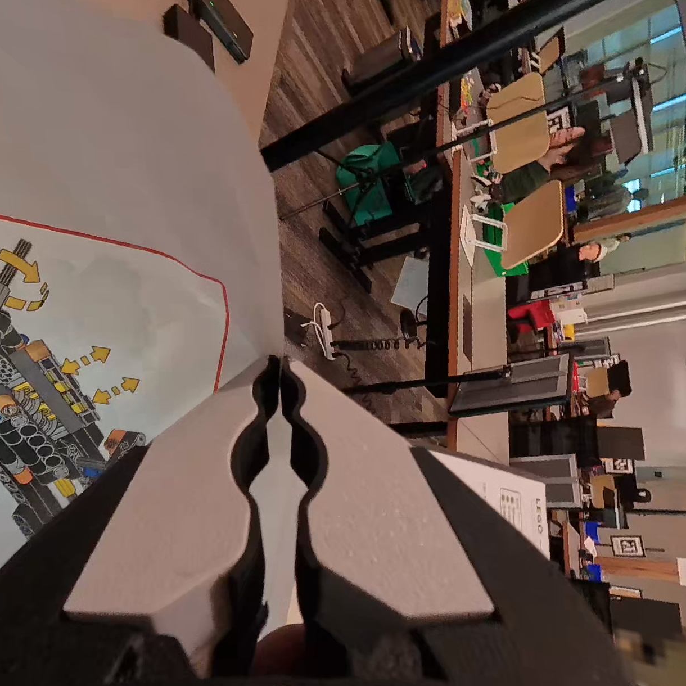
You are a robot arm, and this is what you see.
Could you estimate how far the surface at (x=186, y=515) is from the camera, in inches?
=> around 2.8in
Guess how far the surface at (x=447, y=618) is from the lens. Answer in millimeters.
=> around 61mm
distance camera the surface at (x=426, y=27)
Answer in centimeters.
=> around 278.1cm
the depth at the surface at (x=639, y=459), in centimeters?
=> around 395.7cm
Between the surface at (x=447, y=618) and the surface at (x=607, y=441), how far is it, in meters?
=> around 4.650m
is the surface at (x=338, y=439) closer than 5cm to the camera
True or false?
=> false
